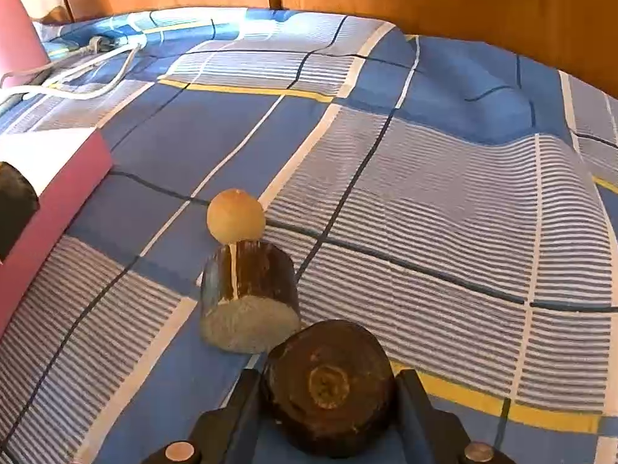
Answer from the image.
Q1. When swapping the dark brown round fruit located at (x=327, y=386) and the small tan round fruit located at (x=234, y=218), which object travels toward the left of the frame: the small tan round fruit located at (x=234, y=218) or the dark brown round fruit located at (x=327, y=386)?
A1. the dark brown round fruit

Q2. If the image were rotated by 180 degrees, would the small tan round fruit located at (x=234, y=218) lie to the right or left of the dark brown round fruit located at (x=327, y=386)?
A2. right

